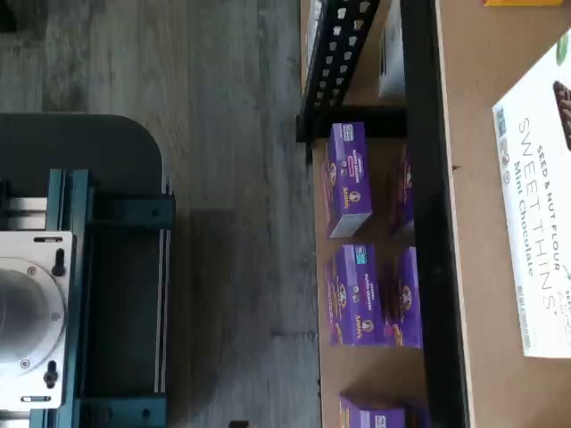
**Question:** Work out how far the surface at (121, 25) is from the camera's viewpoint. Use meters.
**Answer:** 0.908 meters, roughly.

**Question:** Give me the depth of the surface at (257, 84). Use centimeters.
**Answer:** Approximately 89.7 centimeters.

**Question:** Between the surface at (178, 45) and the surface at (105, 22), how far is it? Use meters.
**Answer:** Looks like 0.129 meters.

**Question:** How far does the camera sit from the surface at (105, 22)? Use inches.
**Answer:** Around 35.7 inches.

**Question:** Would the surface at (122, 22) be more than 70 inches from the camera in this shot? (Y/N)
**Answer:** N.

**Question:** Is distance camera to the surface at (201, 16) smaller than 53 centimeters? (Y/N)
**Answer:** N.

